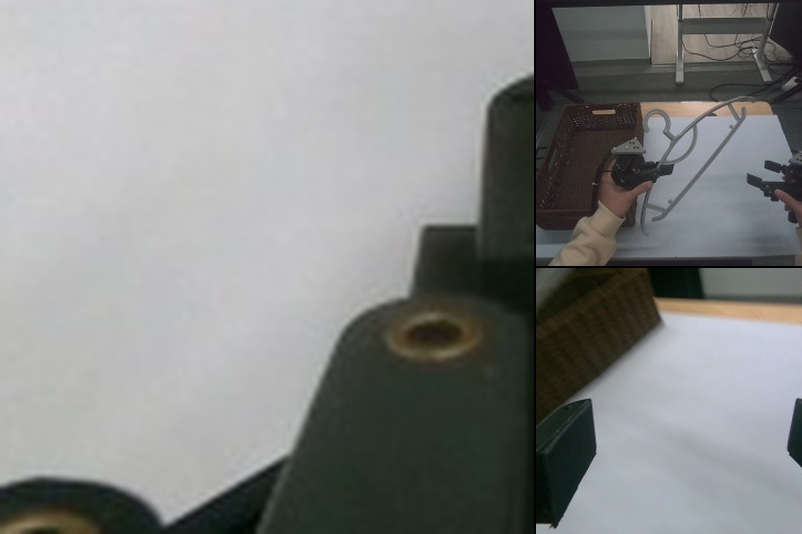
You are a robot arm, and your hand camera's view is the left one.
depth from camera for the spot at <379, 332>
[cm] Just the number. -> 8
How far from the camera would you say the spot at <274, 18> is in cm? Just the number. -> 40
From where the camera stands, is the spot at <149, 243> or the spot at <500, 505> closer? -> spot at <500, 505>
